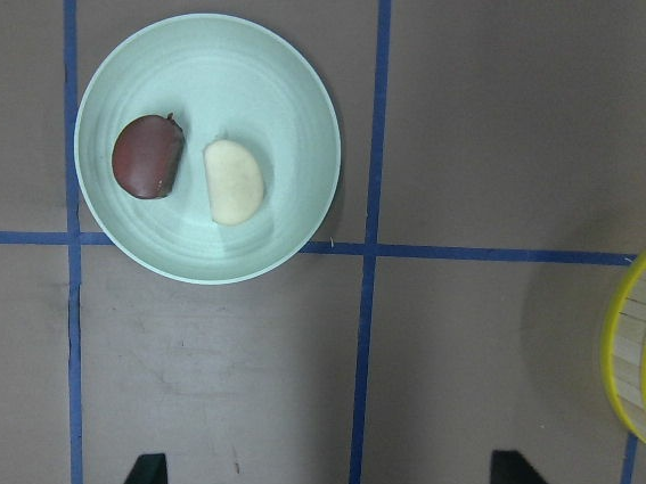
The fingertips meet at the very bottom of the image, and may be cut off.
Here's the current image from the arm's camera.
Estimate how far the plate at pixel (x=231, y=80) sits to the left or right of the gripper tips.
For the plate at pixel (x=231, y=80): 5.4 cm to the left.
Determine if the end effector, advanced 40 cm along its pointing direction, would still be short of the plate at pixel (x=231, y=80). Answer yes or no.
no
